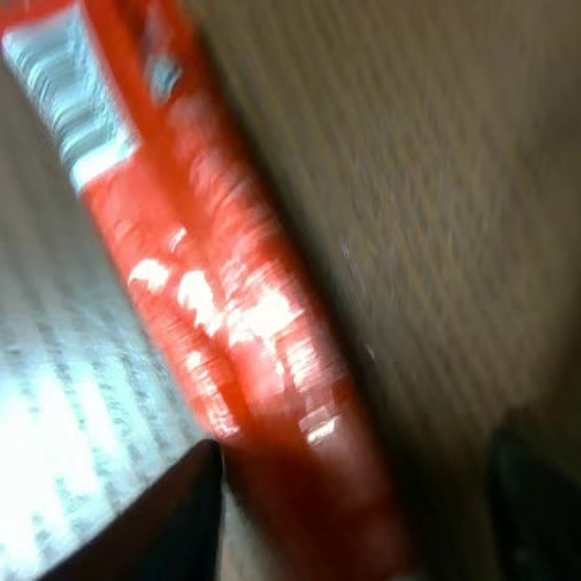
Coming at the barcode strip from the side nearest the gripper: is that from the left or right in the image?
right
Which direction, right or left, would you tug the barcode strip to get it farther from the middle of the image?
left
